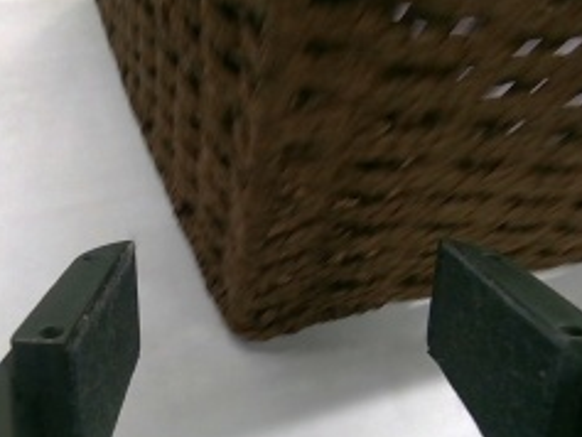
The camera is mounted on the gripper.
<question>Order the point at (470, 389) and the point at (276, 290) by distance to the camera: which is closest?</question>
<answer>the point at (470, 389)</answer>
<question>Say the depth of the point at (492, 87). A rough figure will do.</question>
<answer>~0.13 meters</answer>
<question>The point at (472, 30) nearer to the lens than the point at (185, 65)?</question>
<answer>yes</answer>
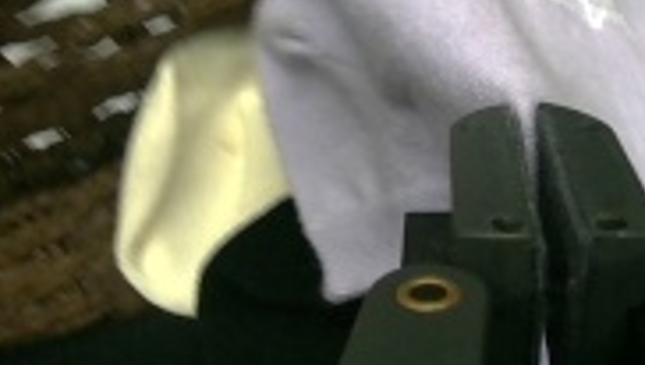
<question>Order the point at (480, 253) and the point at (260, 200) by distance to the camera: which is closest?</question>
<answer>the point at (480, 253)</answer>
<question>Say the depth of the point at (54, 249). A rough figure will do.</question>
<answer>~0.21 meters</answer>
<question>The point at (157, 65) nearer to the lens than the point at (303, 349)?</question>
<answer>no</answer>
